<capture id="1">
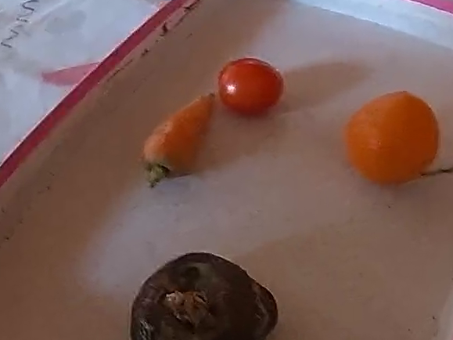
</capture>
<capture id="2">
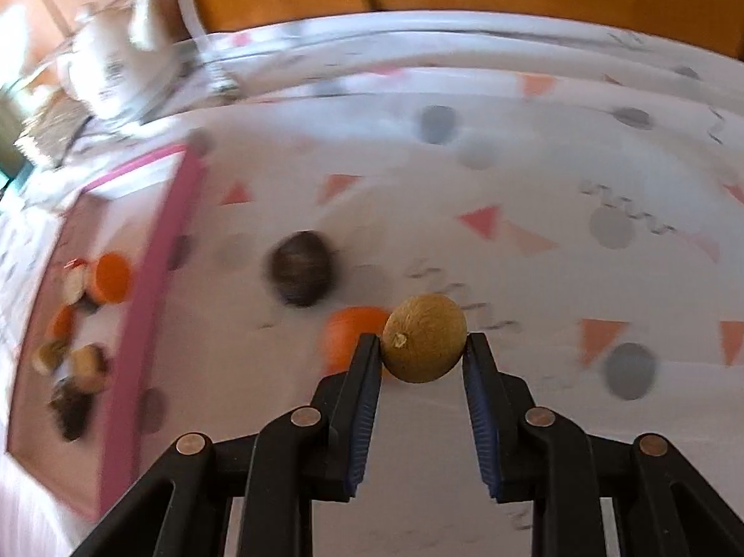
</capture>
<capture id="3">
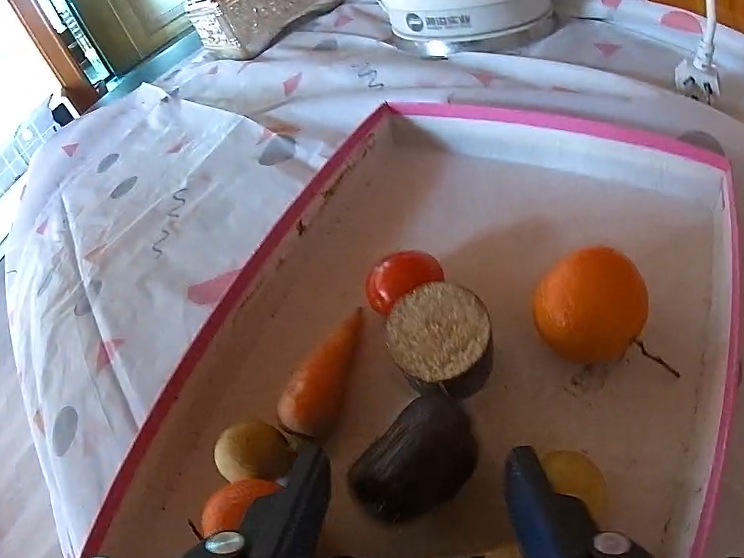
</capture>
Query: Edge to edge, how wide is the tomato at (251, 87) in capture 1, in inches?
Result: Approx. 1.2 inches.
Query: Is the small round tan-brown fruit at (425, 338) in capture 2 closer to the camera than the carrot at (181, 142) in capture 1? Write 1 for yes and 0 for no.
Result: 1
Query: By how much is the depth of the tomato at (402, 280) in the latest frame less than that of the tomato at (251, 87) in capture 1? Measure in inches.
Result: 2.0 inches.
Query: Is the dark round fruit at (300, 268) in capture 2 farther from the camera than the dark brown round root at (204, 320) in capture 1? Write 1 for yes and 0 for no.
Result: 1
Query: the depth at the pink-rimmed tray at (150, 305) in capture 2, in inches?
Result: Approx. 8.3 inches.
